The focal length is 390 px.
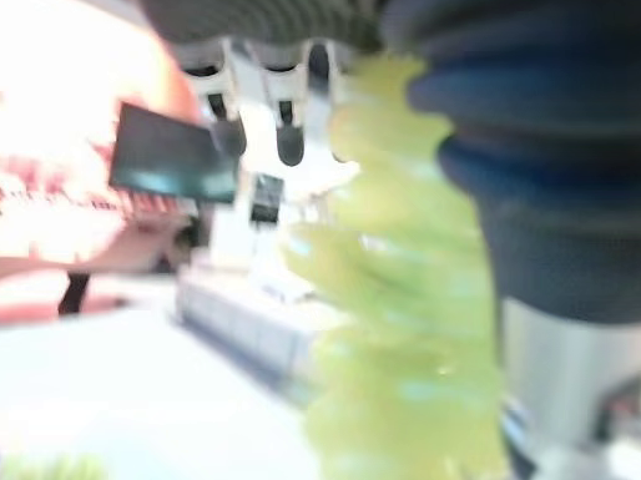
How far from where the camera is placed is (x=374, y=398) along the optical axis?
0.18 m

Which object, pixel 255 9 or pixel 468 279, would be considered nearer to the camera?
pixel 255 9

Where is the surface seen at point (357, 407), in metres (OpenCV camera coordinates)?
(0.017, 0.080, 0.181)

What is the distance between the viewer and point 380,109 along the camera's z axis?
15.4 cm

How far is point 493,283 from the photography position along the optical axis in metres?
0.12

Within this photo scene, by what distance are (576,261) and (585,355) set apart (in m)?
0.06

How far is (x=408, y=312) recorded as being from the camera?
167 mm

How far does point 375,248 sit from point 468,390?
0.07m

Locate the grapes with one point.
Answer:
(408,344)

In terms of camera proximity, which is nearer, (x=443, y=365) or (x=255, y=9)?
(x=255, y=9)

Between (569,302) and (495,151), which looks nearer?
(495,151)

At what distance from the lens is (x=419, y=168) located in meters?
0.15

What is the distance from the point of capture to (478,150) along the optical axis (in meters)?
0.07

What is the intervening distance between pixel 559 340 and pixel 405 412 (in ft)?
0.27

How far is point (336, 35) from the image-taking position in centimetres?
6.9

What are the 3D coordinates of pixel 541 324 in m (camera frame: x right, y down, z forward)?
(0.068, 0.026, 0.119)

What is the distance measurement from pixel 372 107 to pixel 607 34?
11.9 cm

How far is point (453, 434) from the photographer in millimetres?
169
